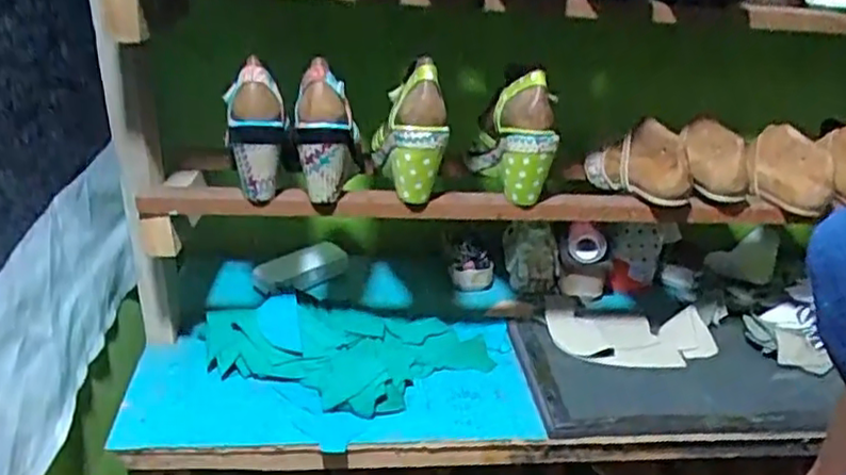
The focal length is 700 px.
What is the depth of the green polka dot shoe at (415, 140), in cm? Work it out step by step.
Edges: (433, 62), (394, 188)
True size across the view: about 15.4 cm
Apparent size = sqrt((433 - 394)^2 + (188 - 62)^2) = 132 px
Depth = focal length * true size / apparent size = 700 * 15.4 / 132 = 81.7 cm
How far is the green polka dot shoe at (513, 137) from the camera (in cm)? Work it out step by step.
Edges: (543, 69), (496, 188)
True size across the view: about 15.6 cm
Apparent size = sqrt((543 - 496)^2 + (188 - 69)^2) = 128 px
Depth = focal length * true size / apparent size = 700 * 15.6 / 128 = 85.3 cm
